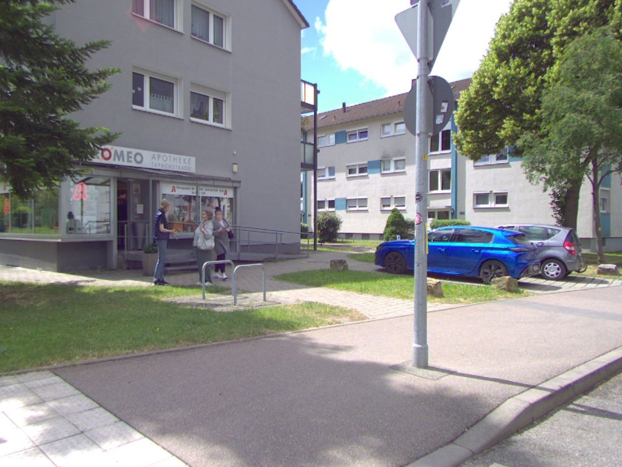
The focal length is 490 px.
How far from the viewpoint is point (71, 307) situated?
7029 millimetres

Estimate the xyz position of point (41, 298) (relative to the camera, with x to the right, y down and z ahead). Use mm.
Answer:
(-4638, 1088, 7912)

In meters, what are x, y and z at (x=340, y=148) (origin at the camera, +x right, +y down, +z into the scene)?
(2.26, -6.70, 40.62)

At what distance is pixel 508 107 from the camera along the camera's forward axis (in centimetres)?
2601

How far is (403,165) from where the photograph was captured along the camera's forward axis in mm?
36895

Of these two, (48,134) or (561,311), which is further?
(561,311)

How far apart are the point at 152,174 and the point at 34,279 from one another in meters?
3.83

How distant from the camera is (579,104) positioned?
18.5 metres

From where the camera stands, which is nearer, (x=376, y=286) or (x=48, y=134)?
(x=48, y=134)

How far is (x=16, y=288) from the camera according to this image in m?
8.81

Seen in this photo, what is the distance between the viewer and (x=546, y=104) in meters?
18.9

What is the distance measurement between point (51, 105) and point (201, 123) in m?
9.33

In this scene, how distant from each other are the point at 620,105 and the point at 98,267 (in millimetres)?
17901

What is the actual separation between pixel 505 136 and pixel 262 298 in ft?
69.4

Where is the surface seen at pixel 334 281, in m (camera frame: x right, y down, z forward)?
(0.51, 1.06, 11.46)

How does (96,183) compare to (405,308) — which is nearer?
(405,308)

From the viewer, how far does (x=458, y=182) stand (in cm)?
3365

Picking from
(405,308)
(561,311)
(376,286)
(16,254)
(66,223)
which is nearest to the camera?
(405,308)

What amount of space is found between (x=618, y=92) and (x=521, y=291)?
11.2m

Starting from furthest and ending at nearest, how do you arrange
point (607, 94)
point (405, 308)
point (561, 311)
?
point (607, 94) > point (561, 311) > point (405, 308)

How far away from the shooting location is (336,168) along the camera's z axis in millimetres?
40894

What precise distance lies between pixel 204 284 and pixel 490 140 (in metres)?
21.2

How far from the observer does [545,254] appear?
15555 mm
